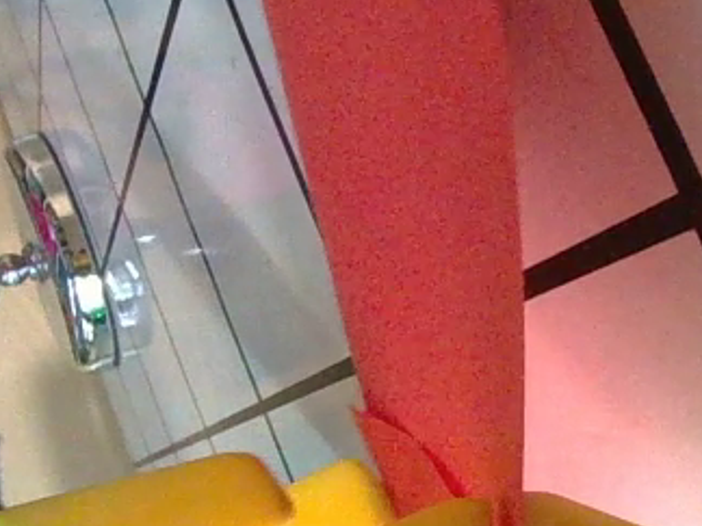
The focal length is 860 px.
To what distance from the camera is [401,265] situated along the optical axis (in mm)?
137

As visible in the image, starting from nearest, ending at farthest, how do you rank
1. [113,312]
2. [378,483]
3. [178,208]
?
[378,483]
[178,208]
[113,312]

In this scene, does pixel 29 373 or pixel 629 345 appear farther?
pixel 29 373

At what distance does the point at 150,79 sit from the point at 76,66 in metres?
0.114

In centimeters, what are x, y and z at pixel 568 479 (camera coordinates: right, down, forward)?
(3.2, 3.2, 12.3)

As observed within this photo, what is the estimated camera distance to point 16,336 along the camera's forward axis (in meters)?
0.711

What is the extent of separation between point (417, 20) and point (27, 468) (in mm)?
654

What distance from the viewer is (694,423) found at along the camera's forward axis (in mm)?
95

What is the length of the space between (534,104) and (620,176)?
1.6 centimetres

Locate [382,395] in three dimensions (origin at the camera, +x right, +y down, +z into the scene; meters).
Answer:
(0.006, 0.024, 0.160)

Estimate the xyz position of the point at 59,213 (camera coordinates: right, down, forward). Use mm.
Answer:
(-154, -27, 486)

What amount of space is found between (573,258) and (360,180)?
0.048m

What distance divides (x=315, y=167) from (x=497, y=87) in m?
0.069

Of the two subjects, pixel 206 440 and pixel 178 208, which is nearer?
pixel 178 208

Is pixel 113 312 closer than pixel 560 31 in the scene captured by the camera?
No

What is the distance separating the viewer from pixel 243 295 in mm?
246

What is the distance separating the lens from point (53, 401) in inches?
27.80

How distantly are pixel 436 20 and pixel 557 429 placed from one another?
0.060m

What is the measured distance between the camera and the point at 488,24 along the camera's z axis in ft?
0.310

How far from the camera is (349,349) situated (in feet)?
0.613

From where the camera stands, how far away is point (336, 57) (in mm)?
138

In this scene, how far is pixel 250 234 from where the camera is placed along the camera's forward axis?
223 mm

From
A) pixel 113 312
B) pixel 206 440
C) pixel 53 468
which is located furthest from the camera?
pixel 53 468
